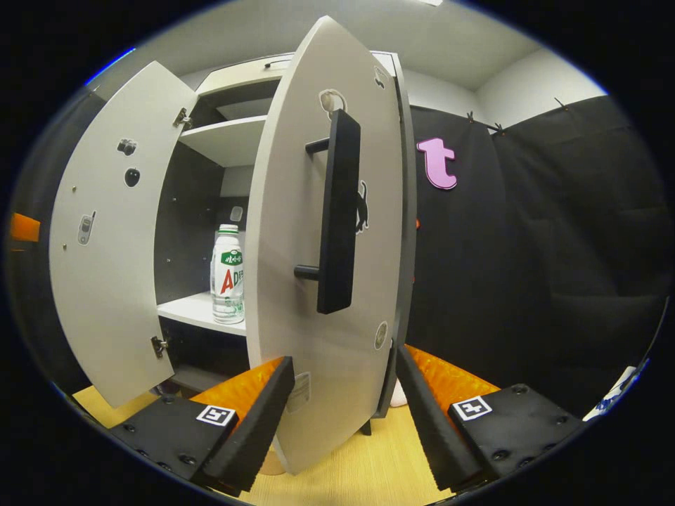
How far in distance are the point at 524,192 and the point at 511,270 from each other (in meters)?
0.44

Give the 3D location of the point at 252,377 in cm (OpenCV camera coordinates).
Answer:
(-4.9, 8.1, 10.4)

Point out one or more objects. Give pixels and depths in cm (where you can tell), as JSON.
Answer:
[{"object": "black handle", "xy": [337, 211]}, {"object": "bottle", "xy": [228, 274], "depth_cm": 37.7}]

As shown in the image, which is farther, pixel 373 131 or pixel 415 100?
pixel 415 100

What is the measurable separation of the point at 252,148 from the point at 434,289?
87.8 cm

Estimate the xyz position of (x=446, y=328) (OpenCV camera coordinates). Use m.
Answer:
(0.478, 0.374, 0.855)

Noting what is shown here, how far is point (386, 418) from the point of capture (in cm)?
46.8

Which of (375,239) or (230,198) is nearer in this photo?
(375,239)

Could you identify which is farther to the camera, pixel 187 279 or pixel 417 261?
pixel 417 261

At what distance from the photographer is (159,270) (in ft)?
1.30

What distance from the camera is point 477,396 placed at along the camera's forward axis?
0.07 m

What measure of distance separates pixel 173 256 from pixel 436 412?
59.6cm

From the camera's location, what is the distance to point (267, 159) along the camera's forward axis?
0.432 ft

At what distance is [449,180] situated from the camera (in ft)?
2.90

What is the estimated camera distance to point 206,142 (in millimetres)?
440

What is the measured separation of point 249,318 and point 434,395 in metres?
0.12

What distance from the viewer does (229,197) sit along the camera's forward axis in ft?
2.17

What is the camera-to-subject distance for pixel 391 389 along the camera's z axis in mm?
339
